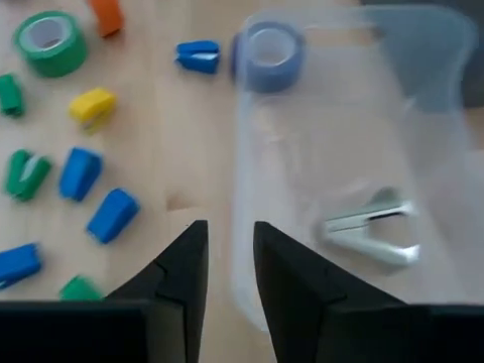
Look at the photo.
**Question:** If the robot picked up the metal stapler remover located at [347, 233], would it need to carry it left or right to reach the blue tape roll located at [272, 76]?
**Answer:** Left

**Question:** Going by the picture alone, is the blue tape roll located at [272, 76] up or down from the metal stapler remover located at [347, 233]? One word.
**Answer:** Up

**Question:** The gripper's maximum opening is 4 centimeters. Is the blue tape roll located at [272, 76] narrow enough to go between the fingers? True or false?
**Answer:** False

